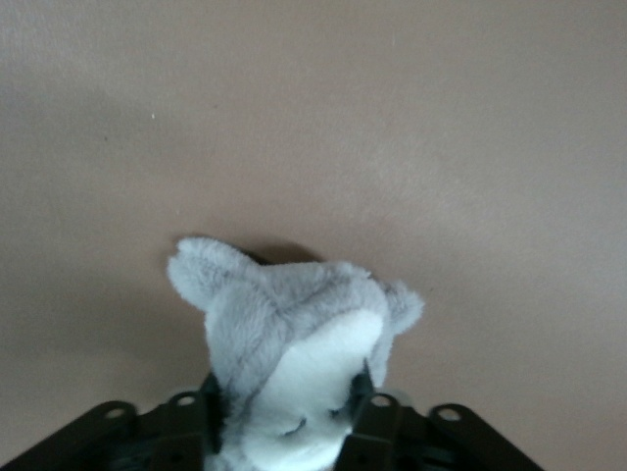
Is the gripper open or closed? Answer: Partly open
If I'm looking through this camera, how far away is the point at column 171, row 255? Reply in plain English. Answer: The camera is 16.5 centimeters from the point at column 171, row 255.
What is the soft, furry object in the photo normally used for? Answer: Playing or cuddling
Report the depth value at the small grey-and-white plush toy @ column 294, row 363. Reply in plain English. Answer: Around 13.1 centimeters.
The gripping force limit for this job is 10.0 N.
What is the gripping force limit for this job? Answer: 10.0 N
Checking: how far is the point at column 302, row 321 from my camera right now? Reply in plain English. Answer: Roughly 13.5 centimeters.
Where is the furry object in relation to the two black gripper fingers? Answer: It is between the two black gripper fingers.
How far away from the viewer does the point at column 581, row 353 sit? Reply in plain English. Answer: Somewhere near 22.3 centimeters.
